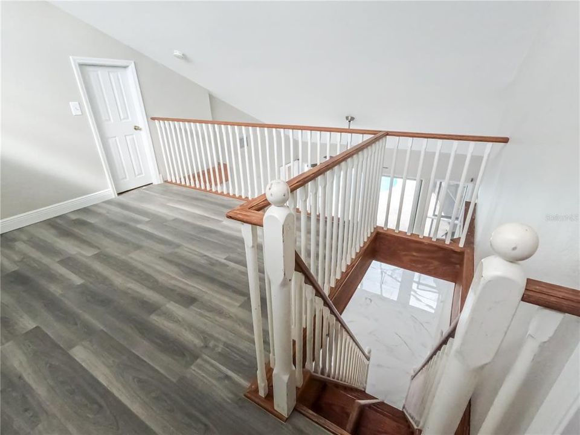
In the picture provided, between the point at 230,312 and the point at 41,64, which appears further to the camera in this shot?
the point at 41,64

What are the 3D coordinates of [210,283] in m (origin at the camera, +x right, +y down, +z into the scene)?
(-0.61, 0.51, 2.11)

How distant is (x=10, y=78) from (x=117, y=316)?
278 cm

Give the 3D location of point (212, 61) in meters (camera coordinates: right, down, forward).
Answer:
(-1.06, -2.12, 3.76)

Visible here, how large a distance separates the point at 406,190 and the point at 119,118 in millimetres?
7474

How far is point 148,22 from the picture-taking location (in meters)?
3.12

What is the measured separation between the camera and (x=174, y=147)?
412cm

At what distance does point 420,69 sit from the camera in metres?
2.90

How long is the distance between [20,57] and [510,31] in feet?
14.8

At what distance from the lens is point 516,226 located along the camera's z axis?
0.54 m

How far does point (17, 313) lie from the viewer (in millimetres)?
1831

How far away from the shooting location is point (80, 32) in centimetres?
321

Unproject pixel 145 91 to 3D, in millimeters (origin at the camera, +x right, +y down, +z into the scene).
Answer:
(-2074, -1813, 3963)

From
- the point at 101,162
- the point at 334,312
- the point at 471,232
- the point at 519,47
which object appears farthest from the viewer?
the point at 101,162

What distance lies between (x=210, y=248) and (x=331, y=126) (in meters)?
3.43

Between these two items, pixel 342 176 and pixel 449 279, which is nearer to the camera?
pixel 342 176

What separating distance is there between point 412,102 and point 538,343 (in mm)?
3511

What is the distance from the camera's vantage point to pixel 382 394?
11.8 ft

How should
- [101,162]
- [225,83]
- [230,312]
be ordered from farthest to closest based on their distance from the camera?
[225,83]
[101,162]
[230,312]

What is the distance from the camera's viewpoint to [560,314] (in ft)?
1.93

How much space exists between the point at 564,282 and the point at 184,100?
16.4 feet

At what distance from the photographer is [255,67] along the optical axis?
367 centimetres

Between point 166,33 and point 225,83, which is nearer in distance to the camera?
point 166,33
